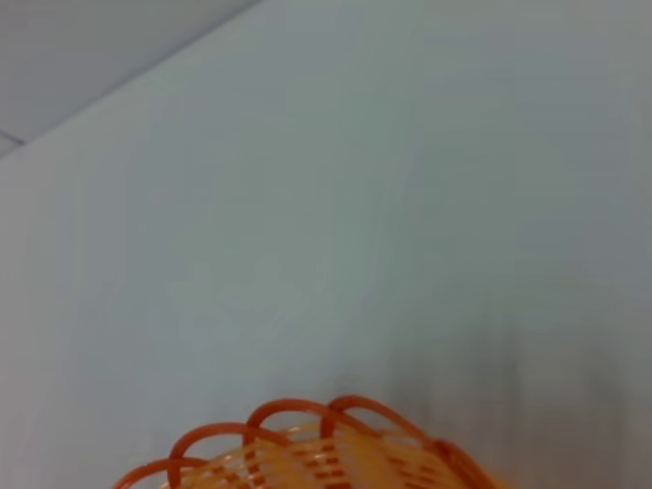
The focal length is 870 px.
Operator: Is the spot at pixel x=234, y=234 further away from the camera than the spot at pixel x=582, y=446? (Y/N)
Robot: Y
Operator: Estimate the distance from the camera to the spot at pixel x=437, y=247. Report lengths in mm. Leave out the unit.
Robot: 288
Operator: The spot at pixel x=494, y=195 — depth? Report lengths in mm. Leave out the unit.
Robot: 279
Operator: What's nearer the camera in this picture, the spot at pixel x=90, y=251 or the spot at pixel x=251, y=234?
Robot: spot at pixel x=251, y=234
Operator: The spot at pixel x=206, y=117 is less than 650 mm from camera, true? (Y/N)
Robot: Y
